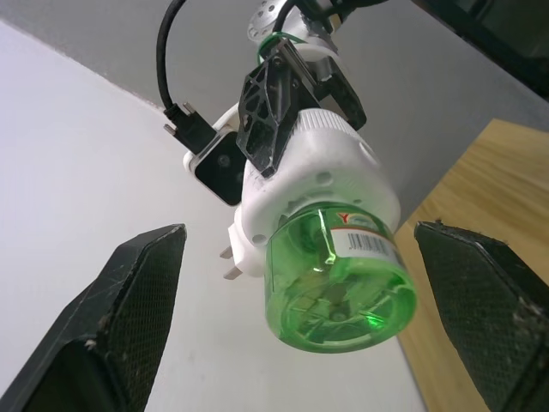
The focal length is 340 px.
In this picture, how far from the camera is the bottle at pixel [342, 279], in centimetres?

It's roughly 9.3 cm from the lens.

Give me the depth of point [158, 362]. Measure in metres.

Looks like 0.077 m.

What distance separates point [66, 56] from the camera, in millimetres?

That's 622 mm.

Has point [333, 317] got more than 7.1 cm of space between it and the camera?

Yep.

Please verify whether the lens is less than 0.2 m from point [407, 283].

Yep.

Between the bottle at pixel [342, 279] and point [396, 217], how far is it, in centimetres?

About 5.0 cm apart.

